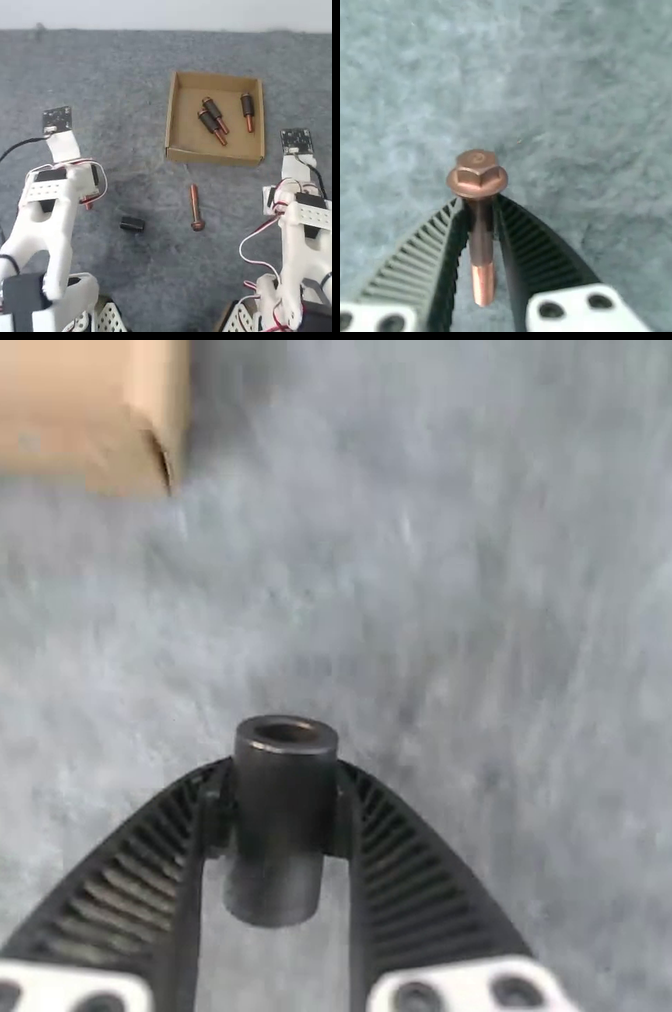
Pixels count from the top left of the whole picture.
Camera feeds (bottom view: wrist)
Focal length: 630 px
How far is the black sleeve near 280,824 from me, looking through this camera? No need to be exact.
11 cm
Need the black sleeve near 280,824's length. No need to be exact.
4 cm
I need the width of the black sleeve near 280,824. No need to be exact.
2 cm
